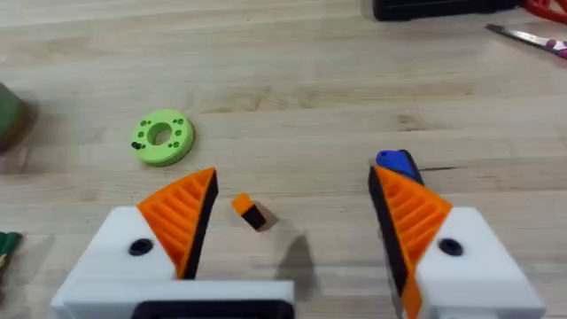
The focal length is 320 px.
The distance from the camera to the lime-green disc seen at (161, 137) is 49.0 cm.
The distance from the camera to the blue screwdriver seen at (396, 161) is 39.9 cm.
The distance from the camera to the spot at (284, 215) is 42.2 cm.
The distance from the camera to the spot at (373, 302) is 36.9 cm.
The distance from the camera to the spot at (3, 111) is 49.1 cm.
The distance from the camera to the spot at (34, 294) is 41.7 cm.
